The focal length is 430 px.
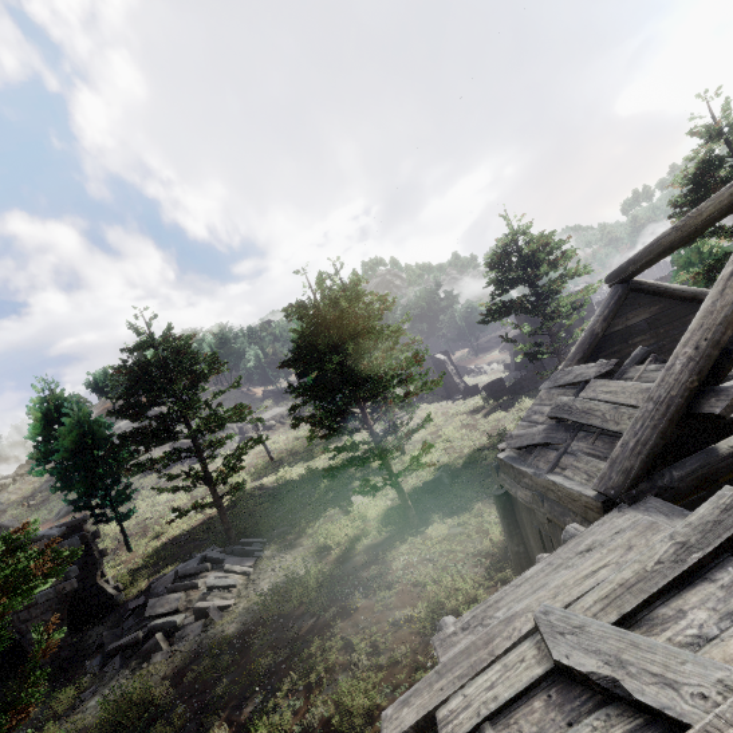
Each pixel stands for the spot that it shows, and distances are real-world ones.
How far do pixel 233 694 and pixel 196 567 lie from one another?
24.4 feet

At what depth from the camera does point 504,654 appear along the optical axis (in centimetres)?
374

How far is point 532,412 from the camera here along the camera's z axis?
9.45 meters

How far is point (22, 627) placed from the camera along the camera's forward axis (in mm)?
15276

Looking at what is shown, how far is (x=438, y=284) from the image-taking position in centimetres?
7766

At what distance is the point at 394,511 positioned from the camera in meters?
16.5

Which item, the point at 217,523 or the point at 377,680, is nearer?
the point at 377,680

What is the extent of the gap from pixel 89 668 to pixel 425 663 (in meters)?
12.9

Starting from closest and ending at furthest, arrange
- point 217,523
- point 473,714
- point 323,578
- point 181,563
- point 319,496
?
point 473,714 < point 323,578 < point 181,563 < point 319,496 < point 217,523

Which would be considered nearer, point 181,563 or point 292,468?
point 181,563

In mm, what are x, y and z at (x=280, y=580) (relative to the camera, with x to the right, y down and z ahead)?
(-3003, 7607, 14916)

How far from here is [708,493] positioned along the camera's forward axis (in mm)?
9760

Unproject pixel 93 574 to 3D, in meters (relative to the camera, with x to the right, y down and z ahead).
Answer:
(-11.74, 9.00, 18.51)

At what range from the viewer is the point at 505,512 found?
31.1ft

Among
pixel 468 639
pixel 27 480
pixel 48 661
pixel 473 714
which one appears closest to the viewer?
pixel 473 714

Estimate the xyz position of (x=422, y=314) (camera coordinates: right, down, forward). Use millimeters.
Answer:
(10116, -9038, 76132)

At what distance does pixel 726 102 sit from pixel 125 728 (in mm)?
27635

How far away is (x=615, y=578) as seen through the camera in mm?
3663

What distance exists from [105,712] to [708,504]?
14.9m

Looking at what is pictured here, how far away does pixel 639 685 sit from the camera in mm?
2618

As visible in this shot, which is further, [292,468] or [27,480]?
[27,480]

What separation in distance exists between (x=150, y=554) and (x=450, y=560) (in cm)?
1697

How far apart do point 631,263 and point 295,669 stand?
12.4 metres
